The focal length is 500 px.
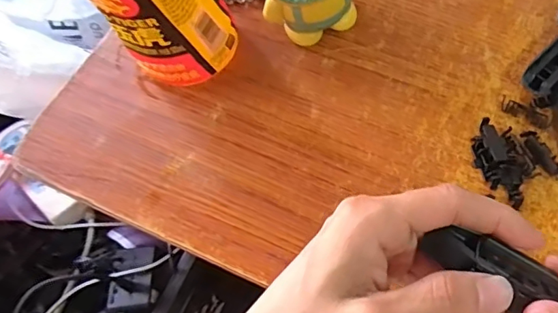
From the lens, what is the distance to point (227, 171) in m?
0.34

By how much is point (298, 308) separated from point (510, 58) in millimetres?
238

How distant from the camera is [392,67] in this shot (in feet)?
1.12

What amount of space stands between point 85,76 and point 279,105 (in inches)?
5.65

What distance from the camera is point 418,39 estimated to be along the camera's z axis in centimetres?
34.5

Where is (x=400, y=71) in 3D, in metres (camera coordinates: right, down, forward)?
(0.086, -0.060, 0.338)

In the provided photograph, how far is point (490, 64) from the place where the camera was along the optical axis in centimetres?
32.1

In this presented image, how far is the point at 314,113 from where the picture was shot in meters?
0.34

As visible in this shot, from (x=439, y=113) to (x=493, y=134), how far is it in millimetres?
40

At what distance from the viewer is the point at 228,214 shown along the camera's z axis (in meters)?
0.33

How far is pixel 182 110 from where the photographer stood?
1.202 feet

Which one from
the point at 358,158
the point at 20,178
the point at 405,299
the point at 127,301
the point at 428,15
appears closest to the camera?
the point at 405,299

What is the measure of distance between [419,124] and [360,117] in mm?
40

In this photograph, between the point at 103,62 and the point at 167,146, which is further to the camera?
the point at 103,62

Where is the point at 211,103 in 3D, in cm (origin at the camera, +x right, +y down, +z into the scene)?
(-4.3, -3.7, 36.5)

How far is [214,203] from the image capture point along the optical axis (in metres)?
0.33

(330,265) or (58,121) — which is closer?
(330,265)

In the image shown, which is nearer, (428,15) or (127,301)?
(428,15)

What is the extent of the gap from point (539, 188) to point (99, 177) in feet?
0.93

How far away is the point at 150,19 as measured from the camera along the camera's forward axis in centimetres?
31.7

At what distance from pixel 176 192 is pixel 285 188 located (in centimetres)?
6.9

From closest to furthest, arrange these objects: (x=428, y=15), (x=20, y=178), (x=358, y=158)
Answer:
(x=358, y=158), (x=428, y=15), (x=20, y=178)

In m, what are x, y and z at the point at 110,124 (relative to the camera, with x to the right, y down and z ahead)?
(-0.110, -0.023, 0.380)
